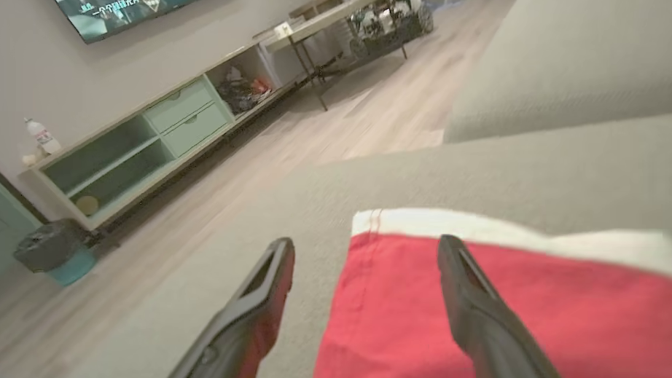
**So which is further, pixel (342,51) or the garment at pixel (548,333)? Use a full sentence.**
Looking at pixel (342,51) and the garment at pixel (548,333), the one further back is pixel (342,51).

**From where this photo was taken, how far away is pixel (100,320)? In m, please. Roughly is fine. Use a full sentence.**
Pixel (100,320) is at a depth of 1.31 m.

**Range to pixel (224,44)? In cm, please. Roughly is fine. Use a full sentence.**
Pixel (224,44) is at a depth of 269 cm.

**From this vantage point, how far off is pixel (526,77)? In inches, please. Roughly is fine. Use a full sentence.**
The range from the camera to pixel (526,77) is 20 in.

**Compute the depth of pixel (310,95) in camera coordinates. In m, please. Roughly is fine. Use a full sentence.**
Looking through the camera, pixel (310,95) is about 2.80 m away.

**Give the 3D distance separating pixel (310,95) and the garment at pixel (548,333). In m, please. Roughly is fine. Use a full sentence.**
Between pixel (310,95) and the garment at pixel (548,333), the distance is 2.78 m.

